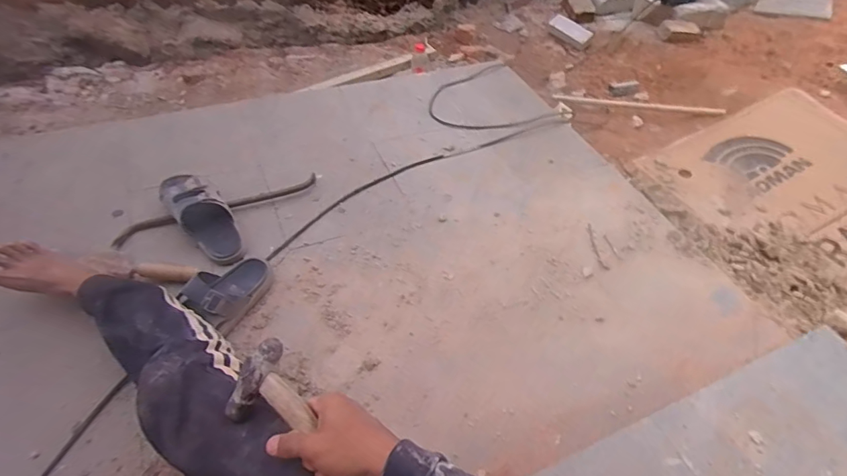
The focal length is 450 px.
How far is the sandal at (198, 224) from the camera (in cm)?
98.1
